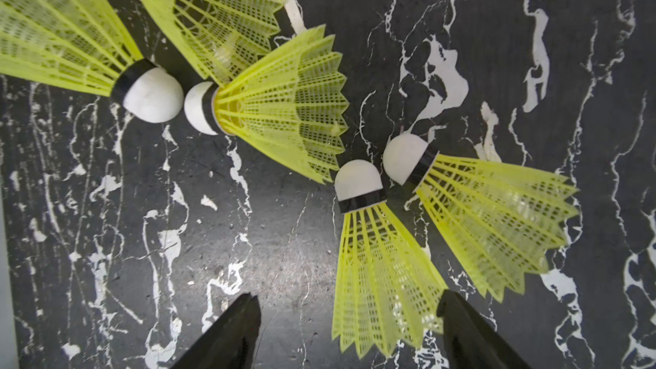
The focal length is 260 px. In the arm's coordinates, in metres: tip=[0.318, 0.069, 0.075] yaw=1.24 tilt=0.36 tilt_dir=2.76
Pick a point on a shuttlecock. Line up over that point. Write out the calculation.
Shuttlecock: pixel (390, 286)
Spot straight below the gripper: (351, 258)
Gap right in the picture ≈ 0.019 m
Gap up in the picture ≈ -0.005 m
Picture right, in the arm's axes = (cos(yaw), sin(yaw)) = (cos(1.24), sin(1.24)) = (0.325, 0.946)
Picture up, in the arm's axes = (-sin(yaw), cos(yaw)) = (-0.946, 0.325)
Move = gap right * picture right + gap up * picture up = 0.019 * (0.325, 0.946) + (-0.005) * (-0.946, 0.325) = (0.011, 0.016) m
Goal = tip + move = (0.318, 0.069) + (0.011, 0.016) = (0.329, 0.085) m
Distance to move = sqrt(0.011^2 + 0.016^2) = 0.019 m
Lined up before the move (within 0.02 m)? 0.019 < 0.02, so yes
